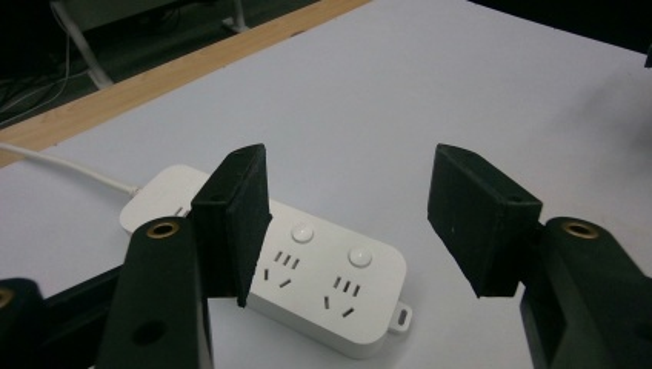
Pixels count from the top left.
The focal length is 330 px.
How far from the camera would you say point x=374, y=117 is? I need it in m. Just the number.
0.361
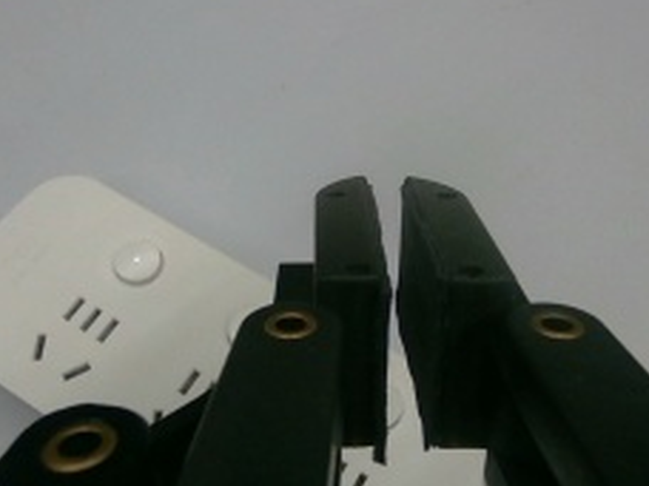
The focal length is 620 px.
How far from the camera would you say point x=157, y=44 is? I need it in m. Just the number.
0.280
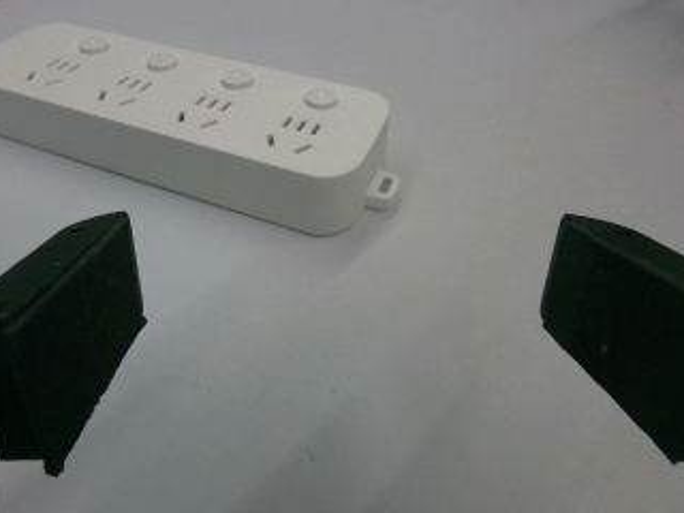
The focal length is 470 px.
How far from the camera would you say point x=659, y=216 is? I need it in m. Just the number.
0.216
